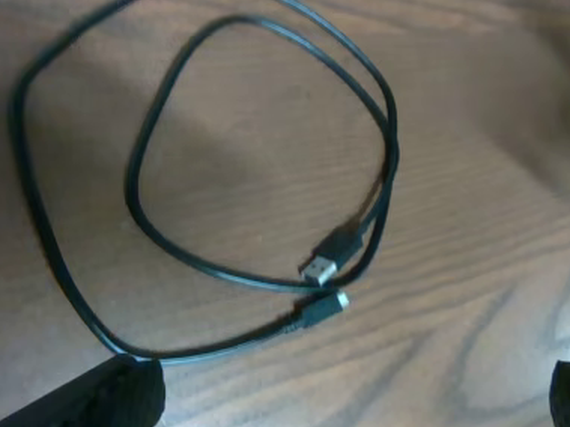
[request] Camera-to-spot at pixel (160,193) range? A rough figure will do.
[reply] 0.22 m
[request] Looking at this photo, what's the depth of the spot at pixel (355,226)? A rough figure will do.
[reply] 0.26 m
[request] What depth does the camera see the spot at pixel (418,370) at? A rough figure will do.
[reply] 0.26 m
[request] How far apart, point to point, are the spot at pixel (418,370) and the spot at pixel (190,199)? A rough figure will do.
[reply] 0.15 m
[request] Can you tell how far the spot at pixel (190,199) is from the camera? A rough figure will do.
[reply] 0.23 m
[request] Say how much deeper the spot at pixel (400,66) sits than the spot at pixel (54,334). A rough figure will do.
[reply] 0.11 m
